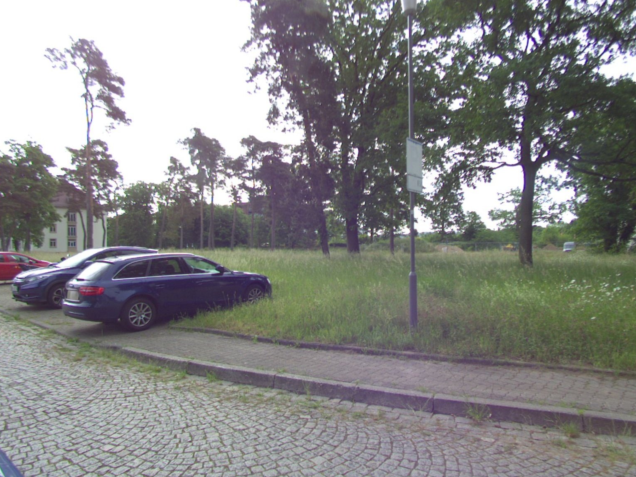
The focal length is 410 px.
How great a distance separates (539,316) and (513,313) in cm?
59

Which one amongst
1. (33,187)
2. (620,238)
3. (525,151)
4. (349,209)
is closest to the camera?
(525,151)

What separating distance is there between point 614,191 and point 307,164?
31.9 meters

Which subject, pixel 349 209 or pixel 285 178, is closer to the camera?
pixel 349 209

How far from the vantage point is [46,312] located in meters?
10.7

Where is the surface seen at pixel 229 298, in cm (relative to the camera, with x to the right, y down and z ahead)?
(-200, 131, 931)

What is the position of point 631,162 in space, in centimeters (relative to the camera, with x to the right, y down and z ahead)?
(1400, -331, 1865)

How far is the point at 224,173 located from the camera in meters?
69.2

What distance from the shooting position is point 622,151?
18.0 meters

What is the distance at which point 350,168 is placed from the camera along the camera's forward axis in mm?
34670

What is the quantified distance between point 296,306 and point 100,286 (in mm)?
3585

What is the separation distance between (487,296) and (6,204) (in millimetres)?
77056

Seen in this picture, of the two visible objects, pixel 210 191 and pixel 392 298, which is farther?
pixel 210 191

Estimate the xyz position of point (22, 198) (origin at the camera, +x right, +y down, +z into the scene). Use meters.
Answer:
(-39.22, -5.20, 54.52)

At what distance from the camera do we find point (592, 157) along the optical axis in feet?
74.7

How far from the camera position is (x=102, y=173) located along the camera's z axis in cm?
6079

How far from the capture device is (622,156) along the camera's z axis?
1825 centimetres

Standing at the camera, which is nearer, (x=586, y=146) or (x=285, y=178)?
(x=586, y=146)

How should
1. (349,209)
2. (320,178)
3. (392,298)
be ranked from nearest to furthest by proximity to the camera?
(392,298)
(320,178)
(349,209)

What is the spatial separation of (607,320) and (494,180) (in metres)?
19.1

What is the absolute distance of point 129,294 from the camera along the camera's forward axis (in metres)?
7.70

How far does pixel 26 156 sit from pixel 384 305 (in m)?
74.6

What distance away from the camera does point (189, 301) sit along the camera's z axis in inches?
340
